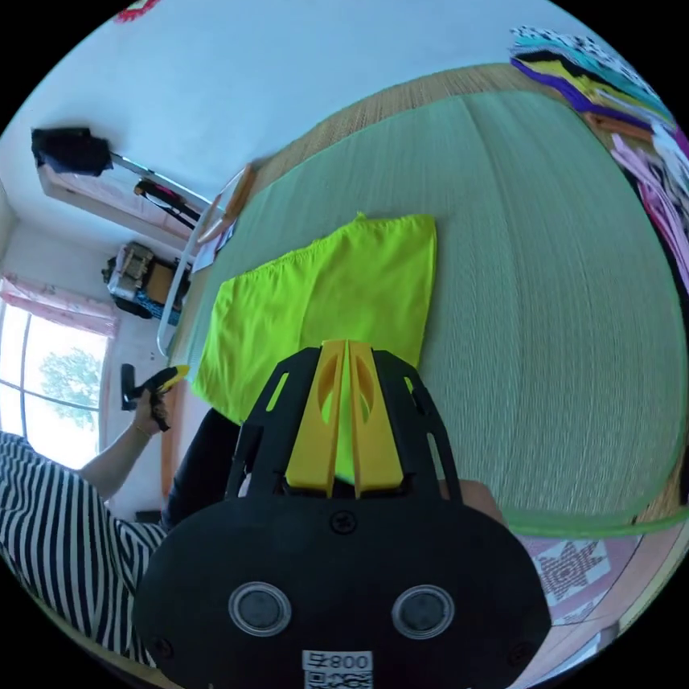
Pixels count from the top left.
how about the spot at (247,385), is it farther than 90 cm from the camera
No.

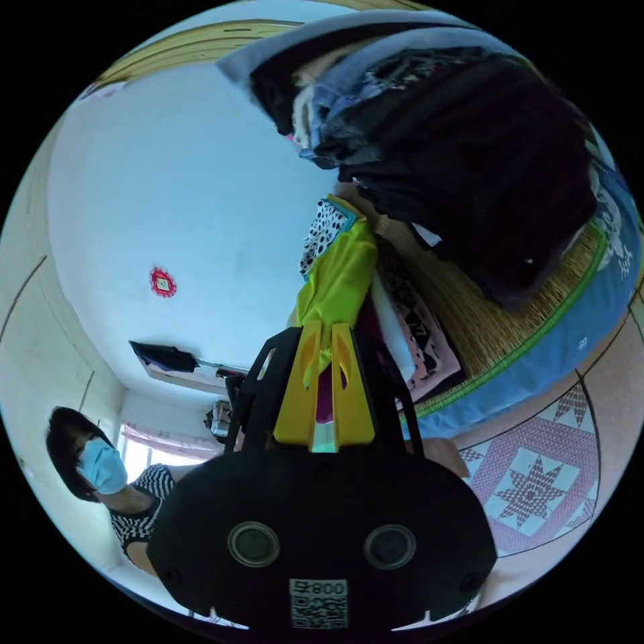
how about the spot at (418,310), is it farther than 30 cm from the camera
Yes.

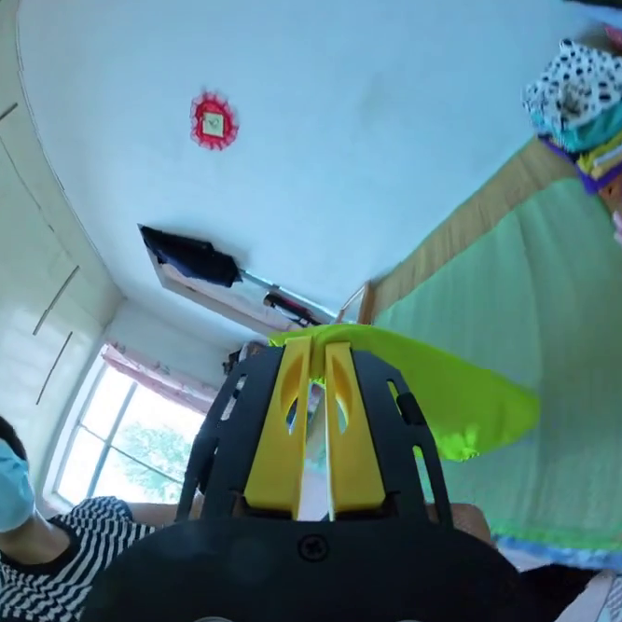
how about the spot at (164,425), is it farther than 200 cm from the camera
Yes.

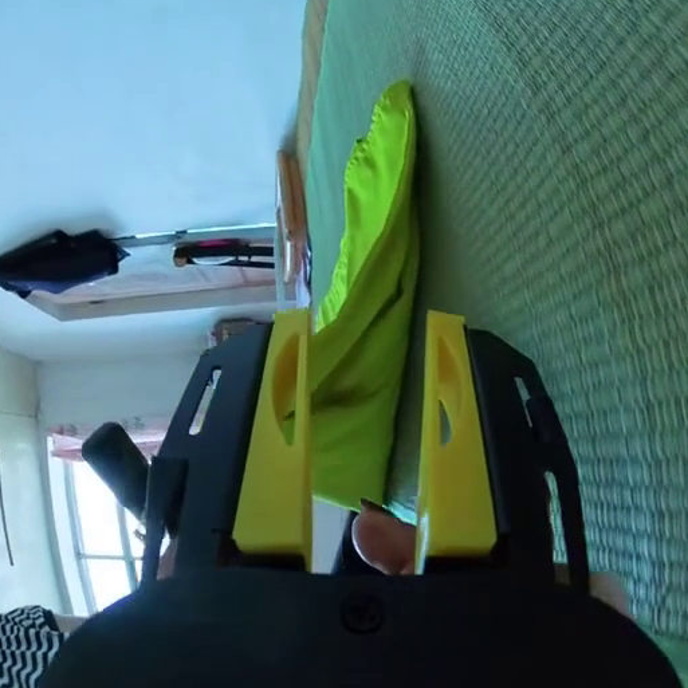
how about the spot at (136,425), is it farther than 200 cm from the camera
Yes.

